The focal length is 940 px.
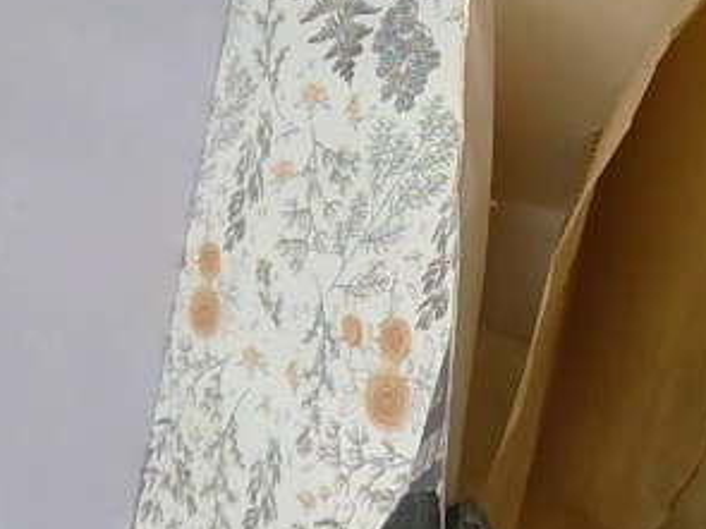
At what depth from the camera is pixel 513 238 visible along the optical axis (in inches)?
6.55

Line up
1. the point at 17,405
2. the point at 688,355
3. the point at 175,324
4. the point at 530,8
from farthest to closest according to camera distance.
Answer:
the point at 175,324
the point at 17,405
the point at 530,8
the point at 688,355

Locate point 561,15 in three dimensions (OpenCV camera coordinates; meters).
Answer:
(0.036, -0.042, 0.165)

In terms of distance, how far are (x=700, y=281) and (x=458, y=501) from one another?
0.048 m

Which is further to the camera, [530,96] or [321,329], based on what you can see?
[321,329]

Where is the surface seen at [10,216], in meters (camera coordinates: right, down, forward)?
(-0.229, -0.030, 0.666)

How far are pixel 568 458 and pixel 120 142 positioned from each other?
60.6 cm

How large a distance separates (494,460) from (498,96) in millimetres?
63

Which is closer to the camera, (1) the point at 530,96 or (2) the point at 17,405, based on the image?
(1) the point at 530,96

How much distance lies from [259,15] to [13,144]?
0.196 meters

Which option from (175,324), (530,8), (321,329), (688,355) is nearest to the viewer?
(688,355)

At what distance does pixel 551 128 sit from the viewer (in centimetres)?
16.6

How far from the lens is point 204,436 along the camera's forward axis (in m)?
0.745

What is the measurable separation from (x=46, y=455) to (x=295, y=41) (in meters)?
0.364

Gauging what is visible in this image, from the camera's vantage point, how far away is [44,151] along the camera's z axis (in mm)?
671

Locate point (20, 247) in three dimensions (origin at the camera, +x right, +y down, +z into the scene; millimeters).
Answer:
(-227, -9, 677)

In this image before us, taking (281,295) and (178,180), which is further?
(178,180)

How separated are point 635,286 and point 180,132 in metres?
0.630

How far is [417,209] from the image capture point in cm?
59.8

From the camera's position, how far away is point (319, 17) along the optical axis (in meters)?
0.670

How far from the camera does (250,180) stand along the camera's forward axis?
71.7 centimetres

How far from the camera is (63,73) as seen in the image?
66.6 centimetres

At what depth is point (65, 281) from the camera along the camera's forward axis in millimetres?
707
